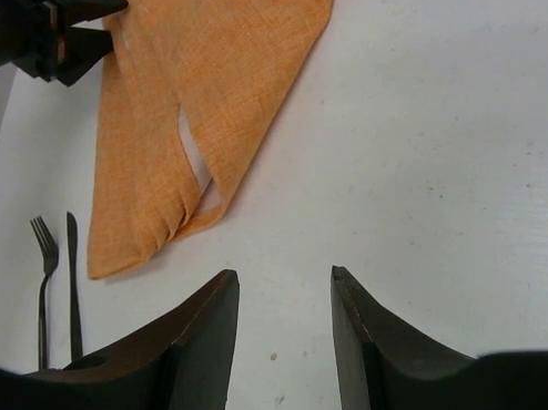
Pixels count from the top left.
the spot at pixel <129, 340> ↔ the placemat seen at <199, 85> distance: 28.4 cm
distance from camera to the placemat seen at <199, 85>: 34.4 cm
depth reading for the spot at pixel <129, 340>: 8.7 cm
